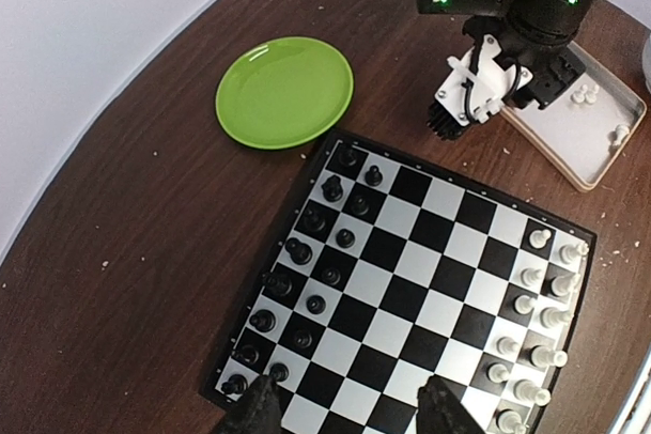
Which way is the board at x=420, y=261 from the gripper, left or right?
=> right
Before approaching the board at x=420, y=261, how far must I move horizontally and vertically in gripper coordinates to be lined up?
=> 6.1 cm right / 7.6 cm down
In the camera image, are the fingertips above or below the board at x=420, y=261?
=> below
